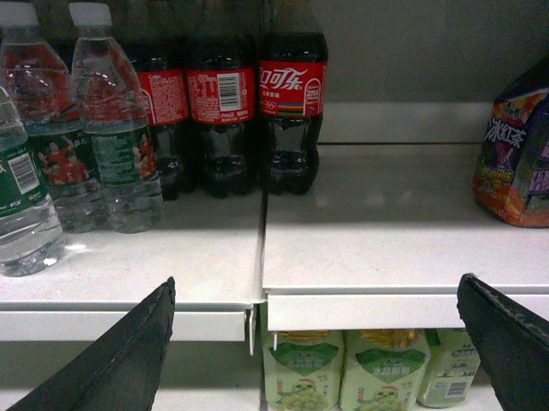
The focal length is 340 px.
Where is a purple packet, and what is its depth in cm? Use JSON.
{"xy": [515, 154], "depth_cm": 35.6}
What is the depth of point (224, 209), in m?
0.433
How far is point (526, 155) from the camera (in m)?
0.347
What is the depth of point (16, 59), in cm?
30.0
